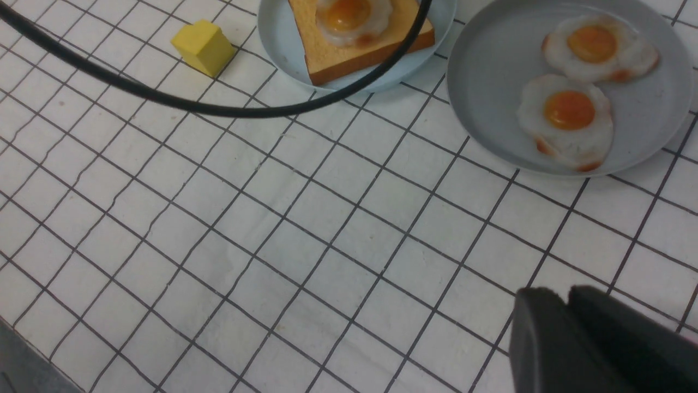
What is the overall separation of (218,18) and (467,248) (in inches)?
13.60

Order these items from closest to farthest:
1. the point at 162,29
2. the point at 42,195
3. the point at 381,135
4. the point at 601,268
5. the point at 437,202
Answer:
the point at 601,268 < the point at 437,202 < the point at 381,135 < the point at 42,195 < the point at 162,29

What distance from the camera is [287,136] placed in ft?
1.460

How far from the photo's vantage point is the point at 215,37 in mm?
461

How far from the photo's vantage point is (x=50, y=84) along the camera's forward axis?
1.689 feet

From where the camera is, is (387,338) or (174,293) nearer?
(387,338)

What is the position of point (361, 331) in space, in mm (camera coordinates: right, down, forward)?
(2, 94, 371)

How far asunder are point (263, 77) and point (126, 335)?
0.257m

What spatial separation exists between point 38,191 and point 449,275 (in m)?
0.387

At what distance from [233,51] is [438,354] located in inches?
13.42

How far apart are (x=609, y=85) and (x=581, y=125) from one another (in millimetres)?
50

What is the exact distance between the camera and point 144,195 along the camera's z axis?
0.446 metres

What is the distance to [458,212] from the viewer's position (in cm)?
39.3

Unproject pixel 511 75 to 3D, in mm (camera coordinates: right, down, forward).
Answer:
(131, -112, 427)

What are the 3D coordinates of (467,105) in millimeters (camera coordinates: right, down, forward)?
(91, -85, 421)

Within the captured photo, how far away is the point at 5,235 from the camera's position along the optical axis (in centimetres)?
45.5

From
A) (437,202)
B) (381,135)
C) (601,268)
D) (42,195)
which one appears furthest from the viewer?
(42,195)

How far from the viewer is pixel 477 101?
0.422 metres

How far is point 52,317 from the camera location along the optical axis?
1.368ft

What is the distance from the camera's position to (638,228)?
0.366 metres

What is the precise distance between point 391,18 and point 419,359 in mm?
295

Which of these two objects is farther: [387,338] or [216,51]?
[216,51]

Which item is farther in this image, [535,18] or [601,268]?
[535,18]
